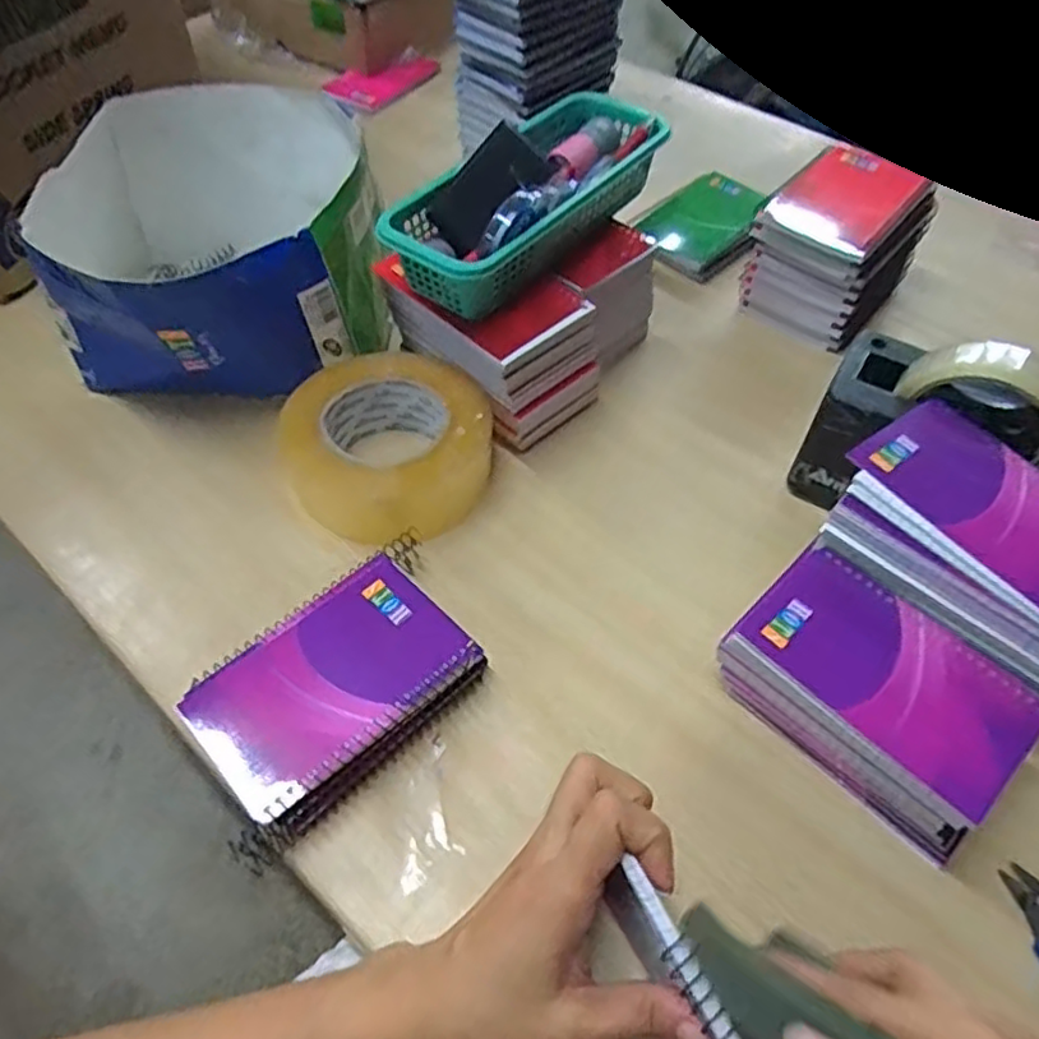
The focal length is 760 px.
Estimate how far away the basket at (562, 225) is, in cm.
50.7
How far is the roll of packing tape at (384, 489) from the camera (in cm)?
50.3
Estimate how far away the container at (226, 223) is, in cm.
55.7
